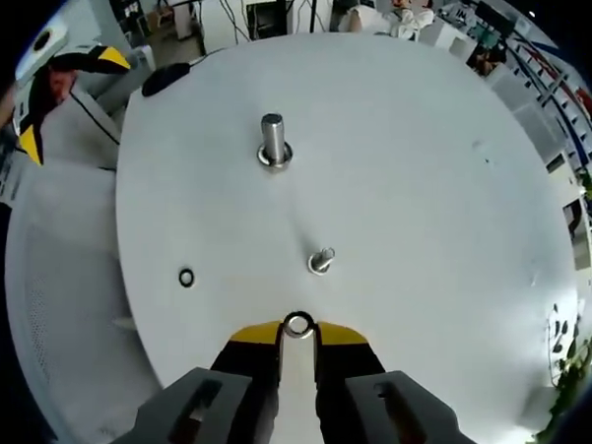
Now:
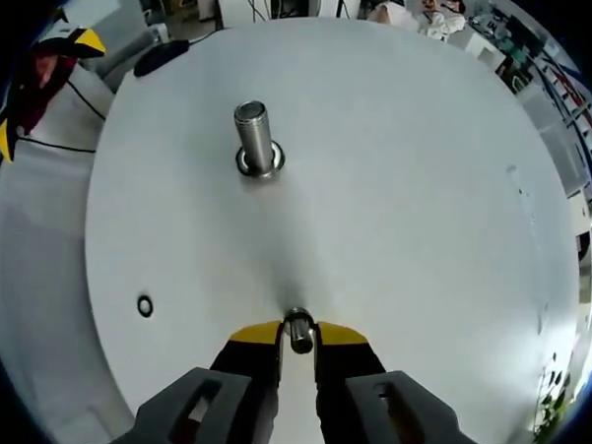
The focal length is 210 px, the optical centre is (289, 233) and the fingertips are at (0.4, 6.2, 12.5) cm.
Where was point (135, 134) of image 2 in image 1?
[158, 143]
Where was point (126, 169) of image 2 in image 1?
[154, 171]
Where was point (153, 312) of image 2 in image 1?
[194, 282]
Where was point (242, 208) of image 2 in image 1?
[262, 194]
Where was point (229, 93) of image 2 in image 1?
[236, 104]
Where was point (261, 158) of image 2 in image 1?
[276, 151]
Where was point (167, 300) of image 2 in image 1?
[208, 273]
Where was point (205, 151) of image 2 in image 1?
[226, 151]
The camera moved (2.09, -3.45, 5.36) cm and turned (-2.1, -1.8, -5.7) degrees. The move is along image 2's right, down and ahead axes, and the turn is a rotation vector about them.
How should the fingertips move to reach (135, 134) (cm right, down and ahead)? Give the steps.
Match in image 1: (158, 143)
Lens distortion: too large to triangulate
Depth ≈ 18.0 cm
Right of the camera ≈ -18.6 cm
Down from the camera ≈ -11.9 cm
From the fingertips = (right, down, depth) - fingertips = (-18.6, -11.9, 18.0) - (0.4, 6.2, 12.5) = (-19.0, -18.1, 5.5) cm
Between the fingers? no
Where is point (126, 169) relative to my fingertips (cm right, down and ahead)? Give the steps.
Match in image 1: (154, 171)
Lens distortion: too large to triangulate
Depth ≈ 16.8 cm
Right of the camera ≈ -17.7 cm
Down from the camera ≈ -6.9 cm
From the fingertips = (right, down, depth) - fingertips = (-17.7, -6.9, 16.8) - (0.4, 6.2, 12.5) = (-18.1, -13.1, 4.3) cm
Between the fingers? no
